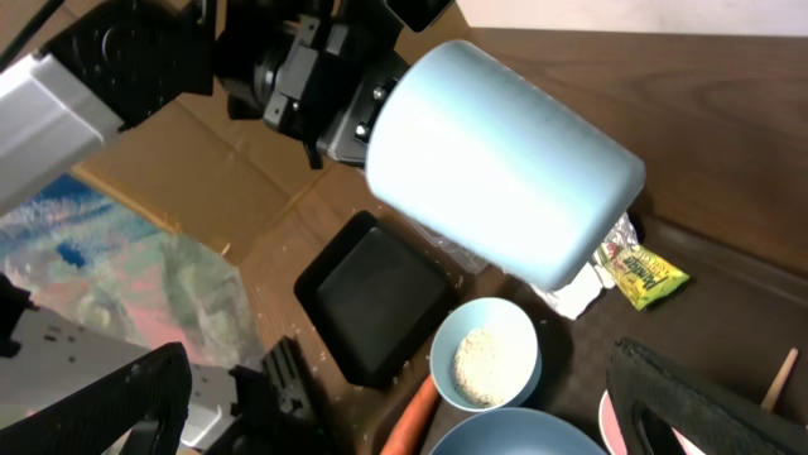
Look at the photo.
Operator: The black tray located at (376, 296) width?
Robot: That'd be about 19.3 centimetres.
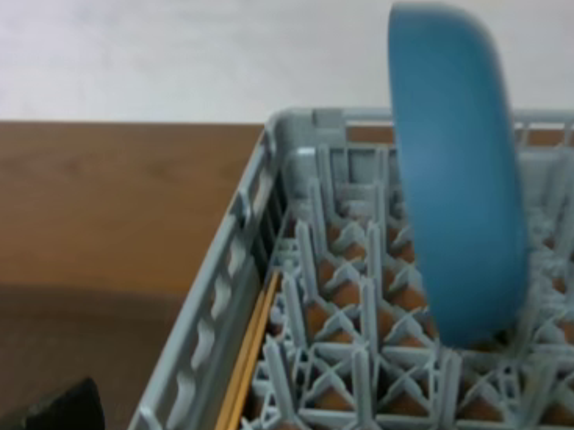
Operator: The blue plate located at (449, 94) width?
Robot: That'd be about 5.0 centimetres.
